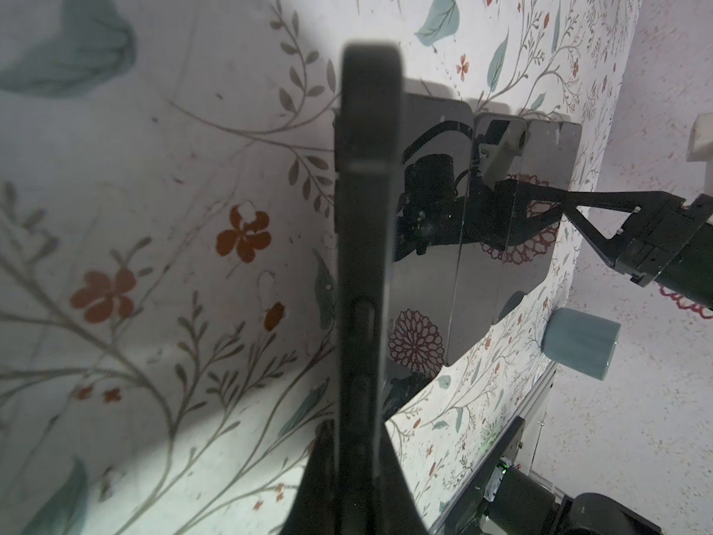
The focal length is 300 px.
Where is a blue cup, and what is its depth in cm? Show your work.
Position in the image: (580, 337)
Edges: (570, 367), (588, 314)
Apparent size = sqrt((588 - 570)^2 + (367 - 314)^2) = 56 px
Real size ≈ 7.3 cm
Distance from the camera = focal length * real size / apparent size = 300 * 7.3 / 56 = 39.1 cm
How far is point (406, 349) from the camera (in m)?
0.157
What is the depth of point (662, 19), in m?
0.413
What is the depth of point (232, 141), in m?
0.082
